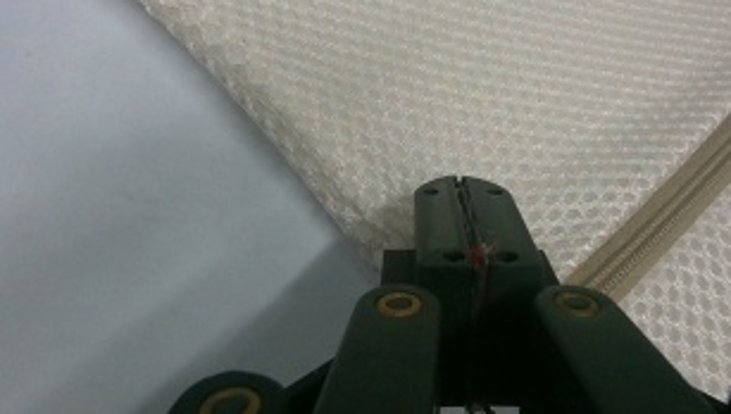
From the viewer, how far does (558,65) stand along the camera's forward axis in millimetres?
122

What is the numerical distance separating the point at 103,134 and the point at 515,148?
0.088 metres

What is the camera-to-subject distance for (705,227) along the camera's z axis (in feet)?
0.378

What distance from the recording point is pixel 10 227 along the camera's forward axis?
107mm

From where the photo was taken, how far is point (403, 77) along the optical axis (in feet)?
0.366

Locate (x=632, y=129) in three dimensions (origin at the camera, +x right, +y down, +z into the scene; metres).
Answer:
(0.065, -0.019, 0.120)

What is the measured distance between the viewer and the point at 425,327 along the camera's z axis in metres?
0.064

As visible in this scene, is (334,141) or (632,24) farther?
(632,24)

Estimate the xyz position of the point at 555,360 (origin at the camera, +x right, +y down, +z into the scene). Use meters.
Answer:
(0.023, 0.019, 0.062)

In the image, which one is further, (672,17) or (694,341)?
(672,17)

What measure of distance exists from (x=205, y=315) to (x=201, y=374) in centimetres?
1.2

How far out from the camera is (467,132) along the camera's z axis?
11.0 cm

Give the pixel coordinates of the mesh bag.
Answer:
(570, 65)

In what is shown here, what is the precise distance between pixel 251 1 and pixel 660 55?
10.7 centimetres

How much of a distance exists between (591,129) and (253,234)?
3.18 inches

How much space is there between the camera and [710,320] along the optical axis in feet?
0.345

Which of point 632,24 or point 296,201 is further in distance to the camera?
point 632,24

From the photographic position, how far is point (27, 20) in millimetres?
120
